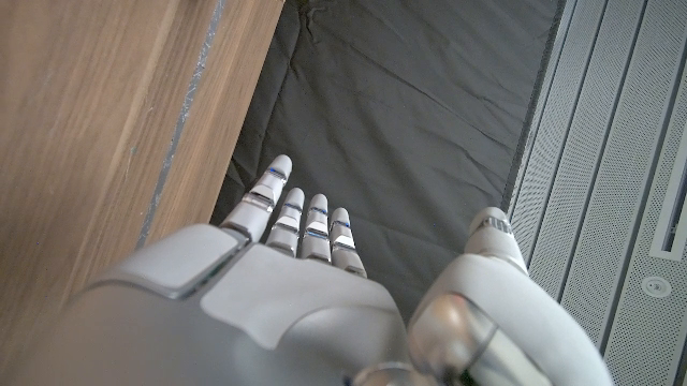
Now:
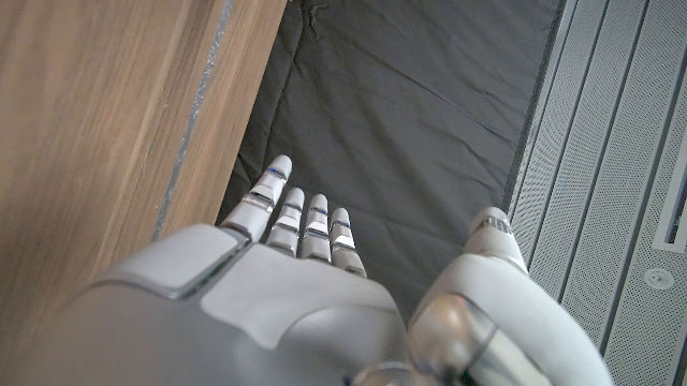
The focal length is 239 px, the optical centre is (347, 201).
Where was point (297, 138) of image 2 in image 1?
[293, 141]
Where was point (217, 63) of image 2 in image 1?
[208, 65]
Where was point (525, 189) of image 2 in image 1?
[523, 192]
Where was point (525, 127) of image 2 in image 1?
[523, 133]
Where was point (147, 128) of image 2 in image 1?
[130, 132]
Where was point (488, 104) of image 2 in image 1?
[487, 110]
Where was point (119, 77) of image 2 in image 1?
[96, 79]
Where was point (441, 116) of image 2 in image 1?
[439, 121]
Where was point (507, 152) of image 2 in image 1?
[505, 158]
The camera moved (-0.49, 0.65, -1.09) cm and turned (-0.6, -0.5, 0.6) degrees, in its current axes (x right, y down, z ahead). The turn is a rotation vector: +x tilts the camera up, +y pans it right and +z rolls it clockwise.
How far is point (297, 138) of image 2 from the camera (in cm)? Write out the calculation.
In image 1: (293, 141)
Lens distortion: small
Without the rotation = (293, 141) rotated by (0.6, 0.5, -0.6) degrees = (294, 139)
Shift in x = 294 - 297 = -3 px, too small to triangulate
Estimated depth ~ 61.3 cm
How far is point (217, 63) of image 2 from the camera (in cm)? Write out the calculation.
In image 1: (208, 65)
Lens distortion: small, but non-square pixels can throw off triangulation
Estimated depth ~ 33.3 cm
